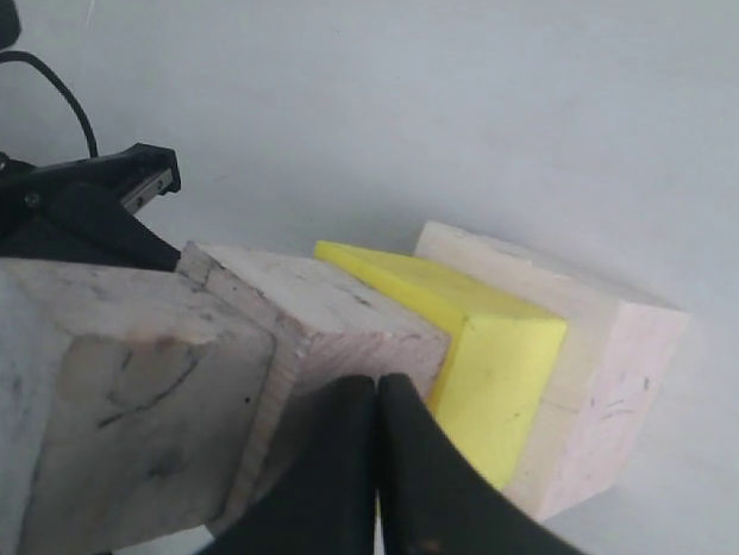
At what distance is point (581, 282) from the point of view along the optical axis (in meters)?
0.191

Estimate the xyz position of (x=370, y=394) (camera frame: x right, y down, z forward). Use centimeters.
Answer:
(0.0, 2.1, 10.7)

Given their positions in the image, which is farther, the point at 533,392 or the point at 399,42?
the point at 399,42

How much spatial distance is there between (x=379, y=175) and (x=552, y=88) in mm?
112

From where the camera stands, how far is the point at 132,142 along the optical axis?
0.571m

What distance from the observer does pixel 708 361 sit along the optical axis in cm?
23.0

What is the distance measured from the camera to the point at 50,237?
195mm

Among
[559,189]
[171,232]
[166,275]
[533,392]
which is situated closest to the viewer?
[166,275]

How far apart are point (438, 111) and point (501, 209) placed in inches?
2.81

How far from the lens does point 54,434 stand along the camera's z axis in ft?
0.280

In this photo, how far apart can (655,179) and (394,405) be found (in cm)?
19.6

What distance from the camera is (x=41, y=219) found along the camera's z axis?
198 millimetres

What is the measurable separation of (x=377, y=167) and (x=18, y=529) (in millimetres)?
290

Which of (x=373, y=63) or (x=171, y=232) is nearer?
(x=373, y=63)

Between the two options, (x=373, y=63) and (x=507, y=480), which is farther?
(x=373, y=63)

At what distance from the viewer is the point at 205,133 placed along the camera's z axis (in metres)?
0.485

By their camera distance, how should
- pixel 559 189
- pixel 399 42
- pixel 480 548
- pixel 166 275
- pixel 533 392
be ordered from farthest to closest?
pixel 399 42 → pixel 559 189 → pixel 533 392 → pixel 166 275 → pixel 480 548

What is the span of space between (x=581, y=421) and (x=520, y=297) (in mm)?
43

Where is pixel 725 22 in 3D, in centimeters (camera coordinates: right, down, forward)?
(14.2, -10.2, 23.3)

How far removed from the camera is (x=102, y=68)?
2.063 ft

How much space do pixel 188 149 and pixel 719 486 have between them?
0.440 metres

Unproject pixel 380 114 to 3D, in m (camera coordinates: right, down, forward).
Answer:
(0.007, -0.099, 0.353)

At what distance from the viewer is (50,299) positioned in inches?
3.65
